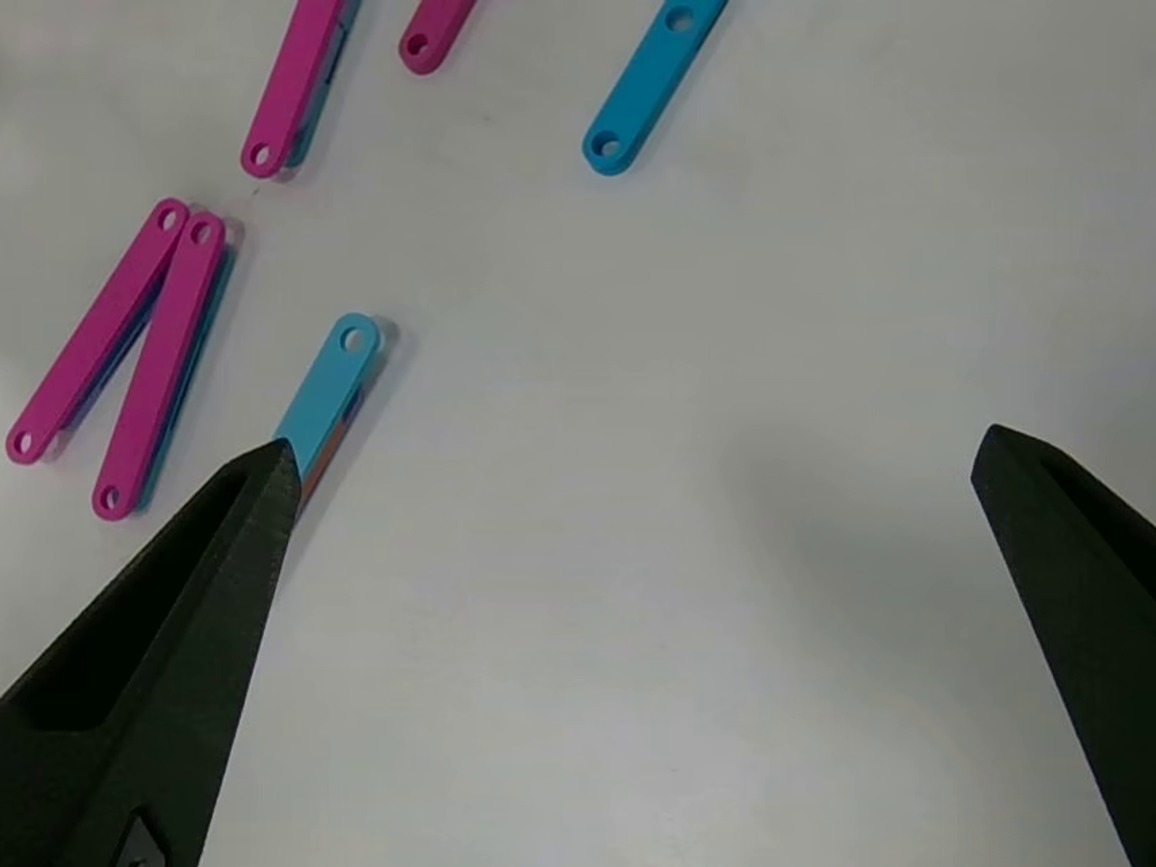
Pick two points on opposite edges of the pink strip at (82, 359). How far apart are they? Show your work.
True size: about 13.0 cm
Edges: (17, 461), (184, 203)
Size in pixels = sqrt((184 - 17)^2 + (461 - 203)^2) = 307 px
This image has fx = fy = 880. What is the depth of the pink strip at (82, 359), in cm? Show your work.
Depth = focal length * true size / size in pixels = 880 * 13.0 / 307 = 37.3 cm
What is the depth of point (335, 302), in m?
0.340
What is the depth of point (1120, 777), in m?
0.092
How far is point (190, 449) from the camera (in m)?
0.351
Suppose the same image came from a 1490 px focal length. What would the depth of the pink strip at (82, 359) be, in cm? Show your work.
Depth = focal length * true size / size in pixels = 1490 * 13.0 / 307 = 63.1 cm
